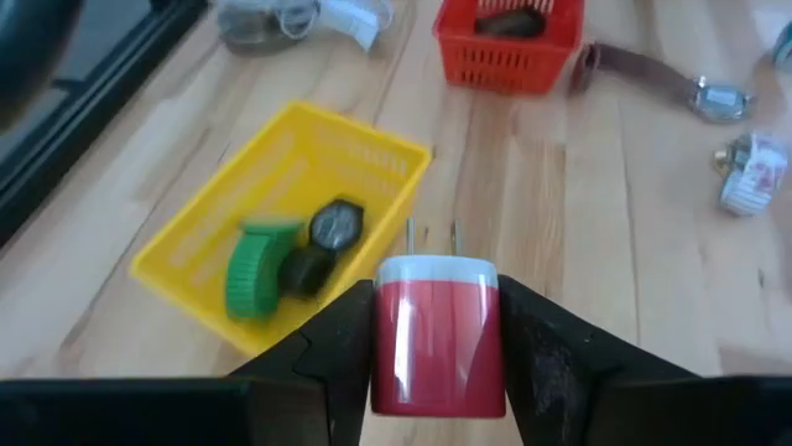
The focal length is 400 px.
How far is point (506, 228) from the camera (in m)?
0.28
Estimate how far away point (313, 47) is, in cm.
41.0
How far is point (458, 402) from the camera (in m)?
0.08
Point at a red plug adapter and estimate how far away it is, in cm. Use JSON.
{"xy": [438, 345], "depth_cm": 8.3}
